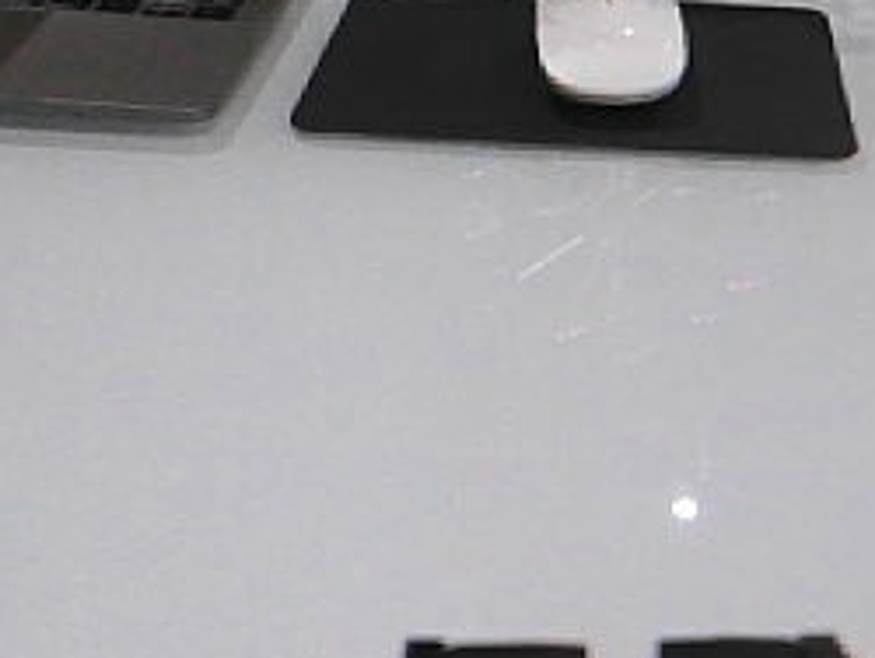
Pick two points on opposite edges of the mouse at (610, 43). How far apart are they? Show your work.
Physical span: about 5.6 cm
Endpoints: (537, 43), (684, 43)
Span in the image = 684 - 537 = 147 px
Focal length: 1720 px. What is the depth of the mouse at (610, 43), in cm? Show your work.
Depth = focal length * physical span / span in the image = 1720 * 5.6 / 147 = 65.5 cm
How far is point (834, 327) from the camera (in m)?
0.515
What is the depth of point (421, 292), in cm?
52.3
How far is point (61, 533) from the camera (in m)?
0.412
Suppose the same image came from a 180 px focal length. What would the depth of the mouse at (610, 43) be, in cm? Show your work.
Depth = focal length * physical span / span in the image = 180 * 5.6 / 147 = 6.9 cm
